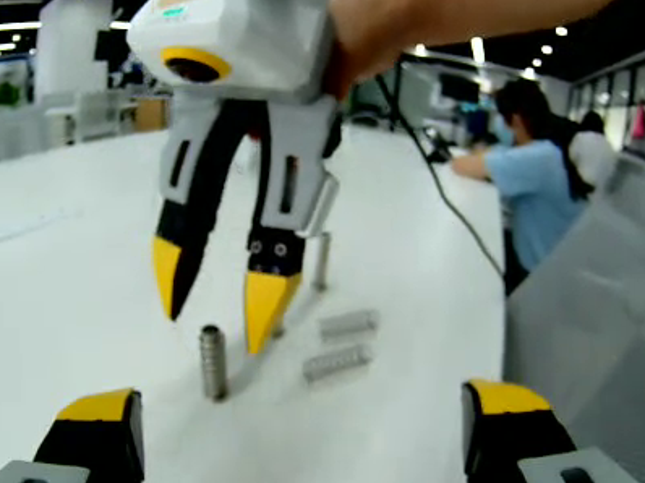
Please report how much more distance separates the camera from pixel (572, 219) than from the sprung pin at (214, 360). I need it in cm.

Around 72.3 centimetres deeper.

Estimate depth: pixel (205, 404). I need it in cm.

19.7 centimetres.

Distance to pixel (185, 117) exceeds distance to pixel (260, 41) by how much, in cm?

Something like 6.2 centimetres.

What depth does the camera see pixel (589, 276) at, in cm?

About 25.5 centimetres.

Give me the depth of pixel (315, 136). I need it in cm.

Estimated at 14.8 centimetres.

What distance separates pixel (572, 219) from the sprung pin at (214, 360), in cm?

~115.3 centimetres

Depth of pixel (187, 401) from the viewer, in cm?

Its depth is about 19.5 centimetres.

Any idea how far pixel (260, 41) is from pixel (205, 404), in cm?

I get 20.6 centimetres.

